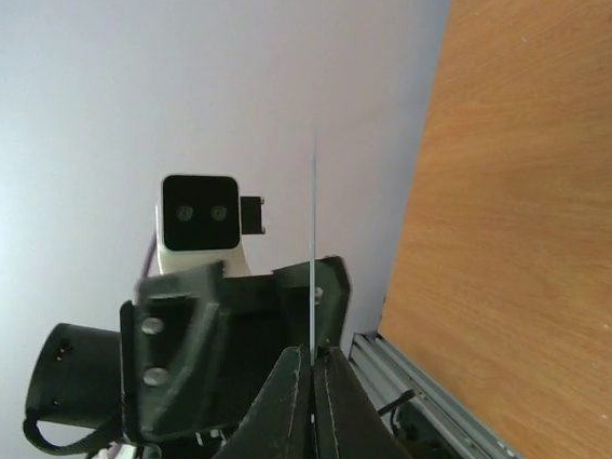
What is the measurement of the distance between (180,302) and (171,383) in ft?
0.12

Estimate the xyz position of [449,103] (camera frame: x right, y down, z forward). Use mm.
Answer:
(199, -175, 581)

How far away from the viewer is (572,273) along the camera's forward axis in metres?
0.33

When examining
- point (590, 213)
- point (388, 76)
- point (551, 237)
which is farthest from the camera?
point (388, 76)

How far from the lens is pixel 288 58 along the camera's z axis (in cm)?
66.4

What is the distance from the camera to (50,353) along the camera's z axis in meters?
0.24

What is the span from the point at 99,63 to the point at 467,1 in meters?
0.53

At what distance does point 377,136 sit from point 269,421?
0.68 metres

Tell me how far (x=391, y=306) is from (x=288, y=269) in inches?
18.53

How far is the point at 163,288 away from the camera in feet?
0.57

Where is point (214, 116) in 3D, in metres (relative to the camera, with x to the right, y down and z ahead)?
(-0.140, -0.174, 0.647)

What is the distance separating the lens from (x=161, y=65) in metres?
0.62

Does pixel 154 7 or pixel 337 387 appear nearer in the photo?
pixel 337 387

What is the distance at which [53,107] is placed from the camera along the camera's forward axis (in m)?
0.60

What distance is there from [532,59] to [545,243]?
199 millimetres

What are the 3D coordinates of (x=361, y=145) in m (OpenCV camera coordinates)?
(0.091, -0.139, 0.699)

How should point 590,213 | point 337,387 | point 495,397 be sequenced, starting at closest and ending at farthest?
point 337,387 → point 590,213 → point 495,397

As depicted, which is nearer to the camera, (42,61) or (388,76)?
(42,61)

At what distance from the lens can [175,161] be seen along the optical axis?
0.64 m

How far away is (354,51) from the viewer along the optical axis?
26.95 inches

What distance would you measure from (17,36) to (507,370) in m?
0.73

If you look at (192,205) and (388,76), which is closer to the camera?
(192,205)

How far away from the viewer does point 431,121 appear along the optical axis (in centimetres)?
62.5
